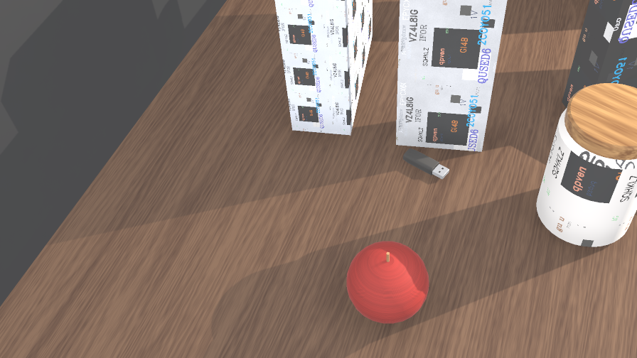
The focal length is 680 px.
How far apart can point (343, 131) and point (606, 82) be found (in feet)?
0.851

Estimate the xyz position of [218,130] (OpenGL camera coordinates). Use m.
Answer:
(-0.108, 0.052, -0.730)

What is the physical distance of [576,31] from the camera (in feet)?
2.624

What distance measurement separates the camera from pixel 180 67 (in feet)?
2.643

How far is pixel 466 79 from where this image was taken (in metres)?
0.617

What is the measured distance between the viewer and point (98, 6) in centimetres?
70.8

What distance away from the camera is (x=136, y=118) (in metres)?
0.824

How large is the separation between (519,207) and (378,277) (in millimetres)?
186

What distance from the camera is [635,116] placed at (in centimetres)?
52.5

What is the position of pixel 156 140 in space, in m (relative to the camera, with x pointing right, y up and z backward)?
(-0.174, 0.041, -0.726)

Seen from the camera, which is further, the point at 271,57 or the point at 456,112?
the point at 271,57

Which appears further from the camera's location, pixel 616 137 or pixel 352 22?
pixel 352 22

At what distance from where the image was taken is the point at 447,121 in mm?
661

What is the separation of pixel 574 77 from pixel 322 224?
29.7cm

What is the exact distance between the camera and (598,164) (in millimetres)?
522

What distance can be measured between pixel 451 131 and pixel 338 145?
0.117 m

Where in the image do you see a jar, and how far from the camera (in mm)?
(592,167), 526 mm

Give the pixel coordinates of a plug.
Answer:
(425, 163)
